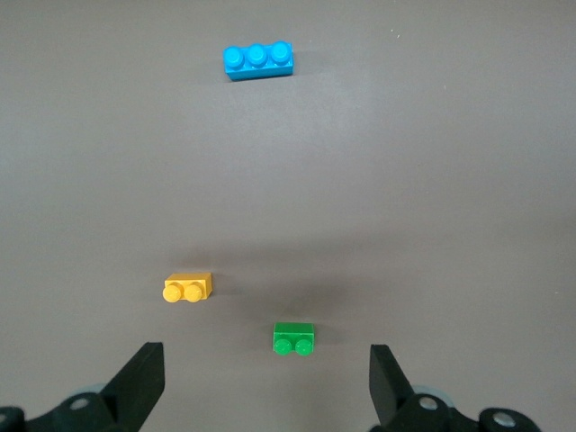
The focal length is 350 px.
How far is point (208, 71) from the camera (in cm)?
51.6
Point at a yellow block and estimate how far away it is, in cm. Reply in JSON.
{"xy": [193, 287], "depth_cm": 51.4}
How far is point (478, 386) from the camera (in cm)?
58.9
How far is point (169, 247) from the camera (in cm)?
55.5
